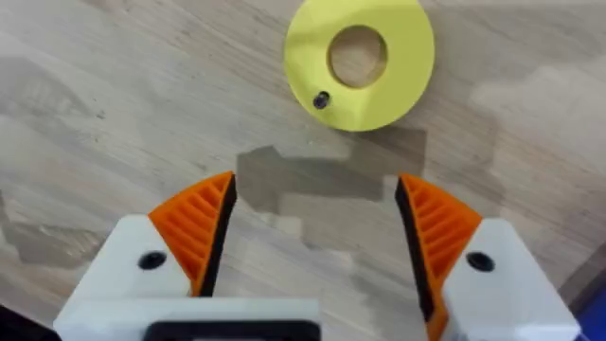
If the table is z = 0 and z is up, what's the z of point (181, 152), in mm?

0 millimeters

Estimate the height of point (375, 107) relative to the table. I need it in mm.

16 millimeters

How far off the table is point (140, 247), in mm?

136 millimeters

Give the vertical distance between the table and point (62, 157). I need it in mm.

0 millimeters

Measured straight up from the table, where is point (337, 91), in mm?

15 millimeters

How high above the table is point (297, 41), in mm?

15 millimeters

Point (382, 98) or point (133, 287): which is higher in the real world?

point (133, 287)

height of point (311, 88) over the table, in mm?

16 millimeters

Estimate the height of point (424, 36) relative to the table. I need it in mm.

16 millimeters

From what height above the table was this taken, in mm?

237 millimeters

